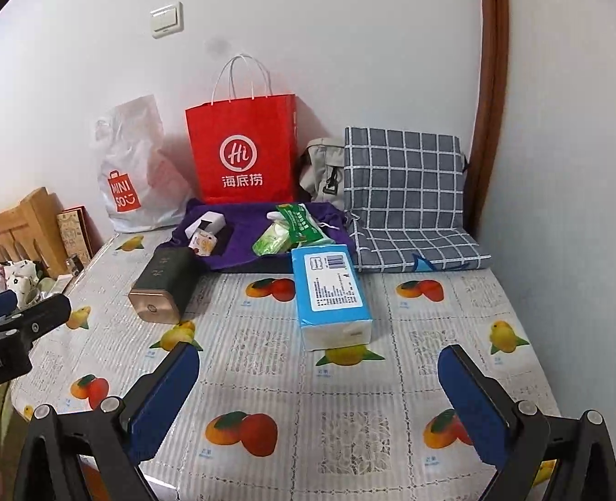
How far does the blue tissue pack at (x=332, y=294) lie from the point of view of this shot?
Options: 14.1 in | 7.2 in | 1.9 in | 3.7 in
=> 14.1 in
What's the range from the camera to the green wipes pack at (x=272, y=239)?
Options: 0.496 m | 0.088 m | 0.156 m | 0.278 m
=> 0.496 m
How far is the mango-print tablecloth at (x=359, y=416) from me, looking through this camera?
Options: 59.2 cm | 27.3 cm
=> 27.3 cm
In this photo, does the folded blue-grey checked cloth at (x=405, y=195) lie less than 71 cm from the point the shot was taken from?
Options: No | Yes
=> Yes
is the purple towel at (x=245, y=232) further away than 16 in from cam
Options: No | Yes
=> Yes
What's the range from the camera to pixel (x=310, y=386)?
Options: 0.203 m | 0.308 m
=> 0.308 m
